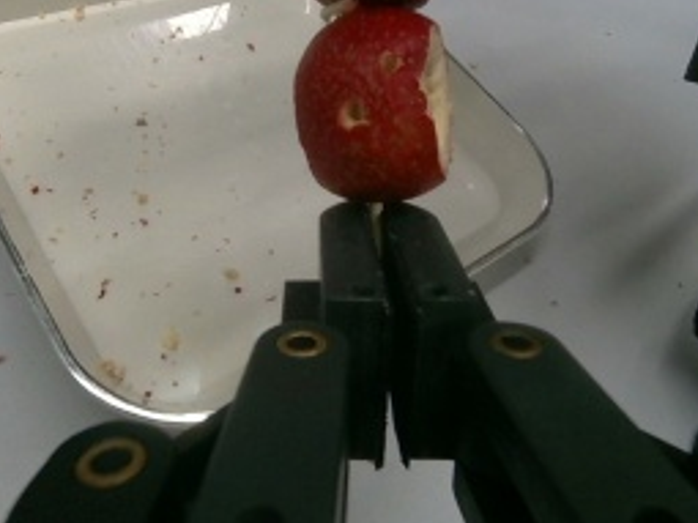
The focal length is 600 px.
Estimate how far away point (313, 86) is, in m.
0.09
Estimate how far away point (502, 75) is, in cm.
24.0
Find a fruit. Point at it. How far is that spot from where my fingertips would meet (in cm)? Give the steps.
Where the fingertips would meet: pixel (363, 255), depth ≈ 11.4 cm
Fruit: pixel (373, 110), depth ≈ 8.8 cm
Ahead = object depth − fingertip depth = 8.8 − 11.4 = -2.6 cm
Right of the fingertips ≈ -0.1 cm
Down from the fingertips ≈ -2.3 cm
Distance = √(ahead² + right² + down²) = √((-2.6)² + (-0.1)² + (-2.3)²) = 3.5 cm
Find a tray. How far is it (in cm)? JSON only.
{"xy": [105, 56], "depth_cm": 18.4}
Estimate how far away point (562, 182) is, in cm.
21.2
